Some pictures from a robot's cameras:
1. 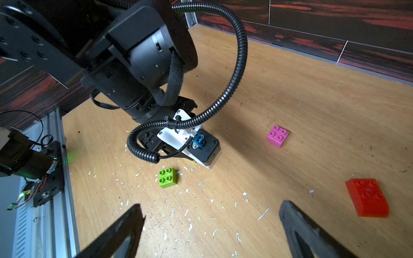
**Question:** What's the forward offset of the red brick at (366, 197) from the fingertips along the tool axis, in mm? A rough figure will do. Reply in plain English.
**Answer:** 83 millimetres ahead.

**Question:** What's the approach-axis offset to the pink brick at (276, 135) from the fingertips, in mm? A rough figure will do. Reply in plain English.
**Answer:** 195 millimetres more.

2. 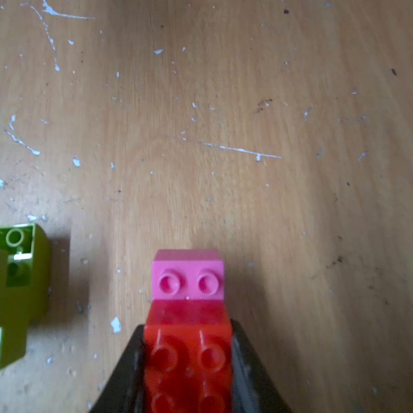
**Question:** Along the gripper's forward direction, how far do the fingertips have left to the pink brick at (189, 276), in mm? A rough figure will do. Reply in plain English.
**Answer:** Around 11 millimetres to go.

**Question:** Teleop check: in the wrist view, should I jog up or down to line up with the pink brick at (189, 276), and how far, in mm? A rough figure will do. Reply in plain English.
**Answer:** You need 20 millimetres up.

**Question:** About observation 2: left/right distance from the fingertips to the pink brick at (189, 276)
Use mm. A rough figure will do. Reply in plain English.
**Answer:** Close to 4 millimetres right.

